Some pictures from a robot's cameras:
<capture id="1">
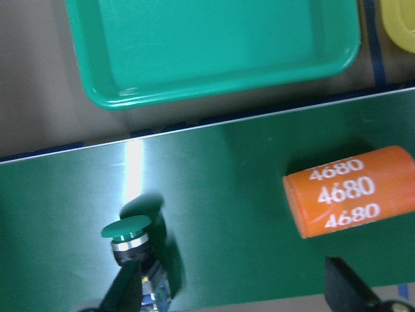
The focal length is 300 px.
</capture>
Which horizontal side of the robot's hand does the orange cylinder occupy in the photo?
right
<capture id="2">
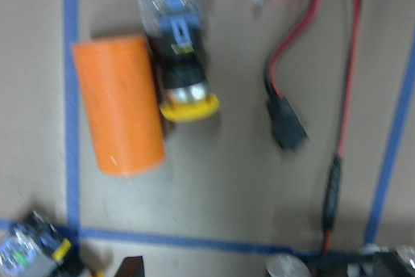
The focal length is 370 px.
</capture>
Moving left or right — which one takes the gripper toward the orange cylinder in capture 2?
left
